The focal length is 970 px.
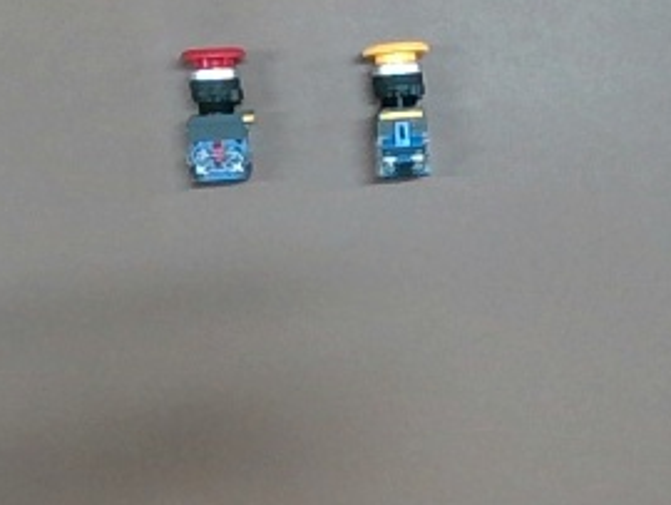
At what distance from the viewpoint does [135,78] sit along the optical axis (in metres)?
0.579

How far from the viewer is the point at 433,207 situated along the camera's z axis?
1.934 feet

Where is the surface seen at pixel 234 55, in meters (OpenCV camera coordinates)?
(-0.058, -0.112, 0.553)

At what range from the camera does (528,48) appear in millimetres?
578

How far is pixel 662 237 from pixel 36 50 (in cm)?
39.6

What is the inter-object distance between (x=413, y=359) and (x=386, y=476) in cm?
7.8

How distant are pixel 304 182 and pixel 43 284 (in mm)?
175

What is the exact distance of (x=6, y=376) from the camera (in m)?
0.601

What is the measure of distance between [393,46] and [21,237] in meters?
0.255

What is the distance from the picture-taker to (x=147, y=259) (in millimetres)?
593

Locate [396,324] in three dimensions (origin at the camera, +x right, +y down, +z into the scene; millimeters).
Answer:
(37, 45, 598)

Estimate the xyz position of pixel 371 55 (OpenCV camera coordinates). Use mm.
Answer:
(20, -114, 564)

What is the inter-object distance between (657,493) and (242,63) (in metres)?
0.373

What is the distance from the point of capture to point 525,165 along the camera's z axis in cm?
58.7

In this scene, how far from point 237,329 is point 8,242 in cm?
15.2

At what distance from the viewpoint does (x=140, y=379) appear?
602 millimetres

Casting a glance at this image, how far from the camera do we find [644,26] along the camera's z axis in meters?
0.577

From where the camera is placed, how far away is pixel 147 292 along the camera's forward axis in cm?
59.5
